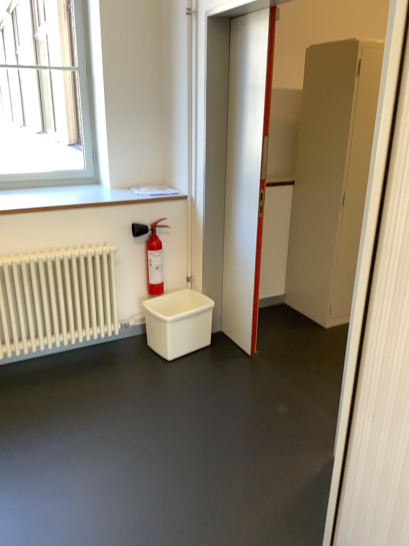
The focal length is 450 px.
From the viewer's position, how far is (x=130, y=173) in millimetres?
3312

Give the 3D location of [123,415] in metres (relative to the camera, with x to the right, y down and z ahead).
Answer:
(-0.42, 0.77, 2.36)

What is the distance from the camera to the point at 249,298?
9.56 ft

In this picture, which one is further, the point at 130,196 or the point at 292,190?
the point at 292,190

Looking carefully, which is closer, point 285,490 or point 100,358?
point 285,490

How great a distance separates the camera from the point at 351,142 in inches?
113

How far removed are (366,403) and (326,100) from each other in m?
2.32

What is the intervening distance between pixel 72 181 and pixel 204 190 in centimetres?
110

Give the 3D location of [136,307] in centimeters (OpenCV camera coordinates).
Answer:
(-45, 27, 303)

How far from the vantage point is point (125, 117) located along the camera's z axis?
3.18 metres

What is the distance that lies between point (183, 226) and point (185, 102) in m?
0.81

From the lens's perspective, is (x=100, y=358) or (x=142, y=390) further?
(x=100, y=358)

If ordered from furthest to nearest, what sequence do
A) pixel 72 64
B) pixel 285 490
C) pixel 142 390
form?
pixel 72 64 > pixel 142 390 > pixel 285 490

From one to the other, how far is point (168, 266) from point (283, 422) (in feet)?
4.42

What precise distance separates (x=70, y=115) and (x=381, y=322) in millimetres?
2867

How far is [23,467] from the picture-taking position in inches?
79.6

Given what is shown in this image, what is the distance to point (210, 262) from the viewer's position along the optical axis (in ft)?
9.92

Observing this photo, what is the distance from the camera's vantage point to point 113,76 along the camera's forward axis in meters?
3.05

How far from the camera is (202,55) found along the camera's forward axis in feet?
8.63

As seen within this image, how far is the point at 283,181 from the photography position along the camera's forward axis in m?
3.62

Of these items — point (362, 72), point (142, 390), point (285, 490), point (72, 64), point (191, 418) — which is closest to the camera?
point (285, 490)

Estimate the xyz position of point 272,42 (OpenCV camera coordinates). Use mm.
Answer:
(503, -1632, 3309)

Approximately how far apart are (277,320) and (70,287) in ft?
5.21
